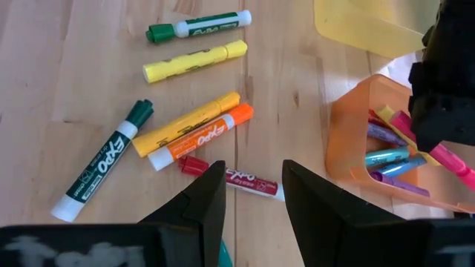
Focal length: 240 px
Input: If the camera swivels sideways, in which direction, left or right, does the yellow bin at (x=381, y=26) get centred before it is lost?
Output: right
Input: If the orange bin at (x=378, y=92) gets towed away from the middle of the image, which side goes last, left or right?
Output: left
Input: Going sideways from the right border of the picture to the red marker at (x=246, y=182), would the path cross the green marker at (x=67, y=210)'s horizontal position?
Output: no
